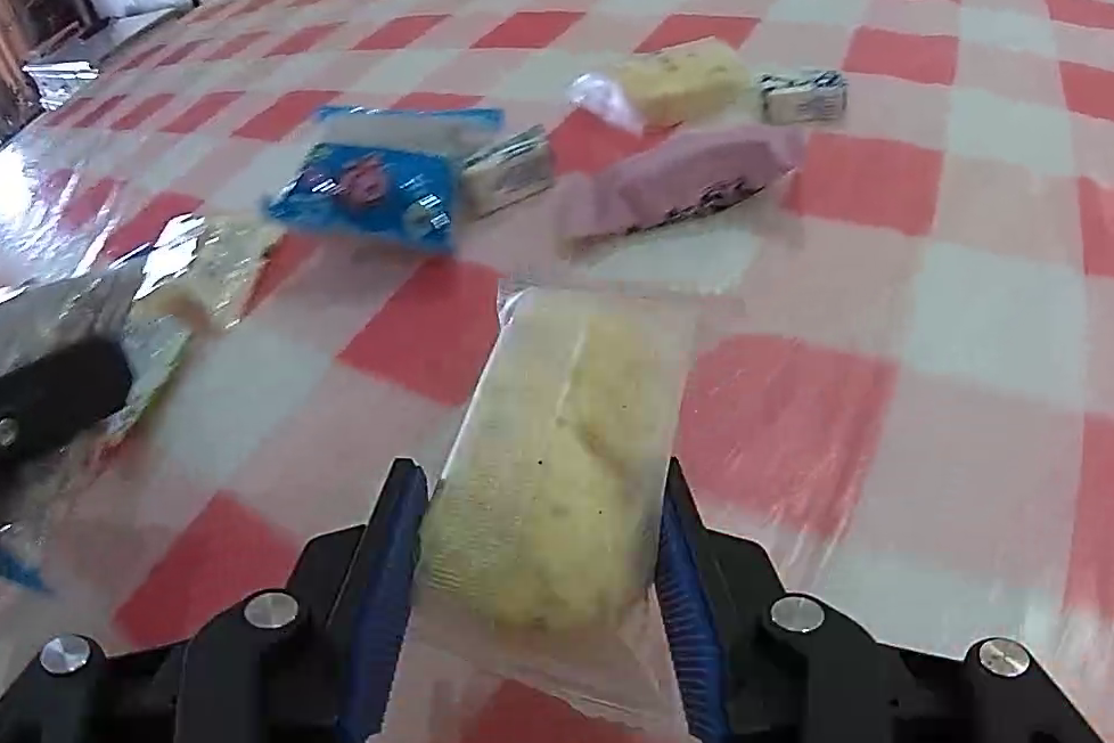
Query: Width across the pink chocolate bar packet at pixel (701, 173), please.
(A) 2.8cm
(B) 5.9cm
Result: A
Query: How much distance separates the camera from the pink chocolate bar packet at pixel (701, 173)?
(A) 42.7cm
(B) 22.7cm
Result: B
